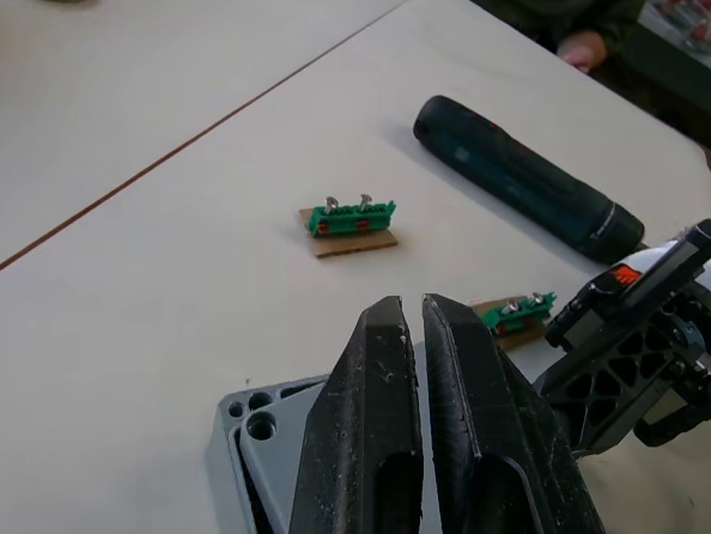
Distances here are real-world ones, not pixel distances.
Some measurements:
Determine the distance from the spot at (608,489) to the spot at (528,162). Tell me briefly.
Looks like 20.1 cm.
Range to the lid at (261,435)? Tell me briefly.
Around 15.6 cm.
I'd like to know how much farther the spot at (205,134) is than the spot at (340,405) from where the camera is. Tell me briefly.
I'd say 19.7 cm.
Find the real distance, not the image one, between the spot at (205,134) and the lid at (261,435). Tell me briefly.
Straight line: 17.8 cm.
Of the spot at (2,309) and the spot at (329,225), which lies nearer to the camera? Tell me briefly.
It's the spot at (2,309).
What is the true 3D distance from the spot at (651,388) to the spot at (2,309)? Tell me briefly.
Best guess: 23.2 cm.
